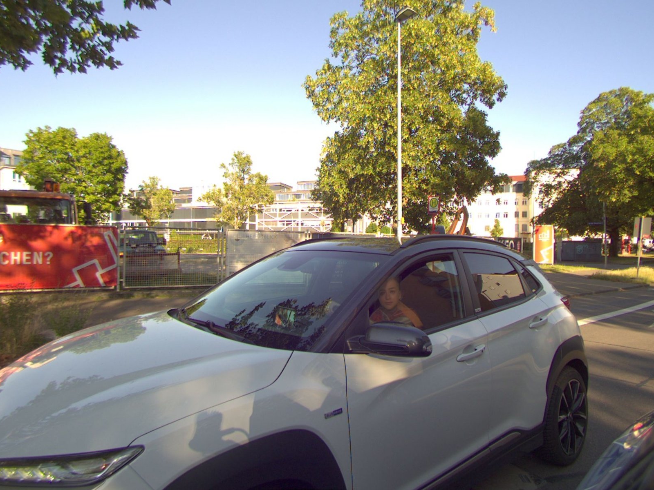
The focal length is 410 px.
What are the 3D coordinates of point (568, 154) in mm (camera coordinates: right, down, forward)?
(22791, -8251, 40069)

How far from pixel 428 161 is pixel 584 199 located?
1159 inches

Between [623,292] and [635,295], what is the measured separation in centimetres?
110

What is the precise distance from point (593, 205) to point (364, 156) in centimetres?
2805

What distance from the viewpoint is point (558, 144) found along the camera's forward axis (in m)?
40.5

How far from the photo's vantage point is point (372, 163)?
63.1 ft

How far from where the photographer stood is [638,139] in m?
21.0

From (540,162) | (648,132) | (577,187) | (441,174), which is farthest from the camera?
(540,162)

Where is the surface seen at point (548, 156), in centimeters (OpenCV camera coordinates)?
(2153, -836, 4115)

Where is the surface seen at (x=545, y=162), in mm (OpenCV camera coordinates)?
(20895, -7654, 40498)

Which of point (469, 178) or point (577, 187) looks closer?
point (469, 178)

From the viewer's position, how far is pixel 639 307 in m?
10.8

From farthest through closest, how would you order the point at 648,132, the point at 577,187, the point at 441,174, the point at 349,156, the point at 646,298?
1. the point at 577,187
2. the point at 648,132
3. the point at 349,156
4. the point at 441,174
5. the point at 646,298

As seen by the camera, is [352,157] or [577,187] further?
[577,187]

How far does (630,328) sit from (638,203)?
20.6m

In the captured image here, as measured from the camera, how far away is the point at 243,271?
2.90m

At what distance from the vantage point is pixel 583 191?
131ft

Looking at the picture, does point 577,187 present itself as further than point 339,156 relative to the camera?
Yes

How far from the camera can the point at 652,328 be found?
7986 mm

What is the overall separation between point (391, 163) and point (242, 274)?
15.0m

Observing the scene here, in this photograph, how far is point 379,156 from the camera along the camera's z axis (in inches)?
675

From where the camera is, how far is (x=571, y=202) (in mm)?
38980

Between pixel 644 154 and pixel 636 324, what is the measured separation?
16066mm
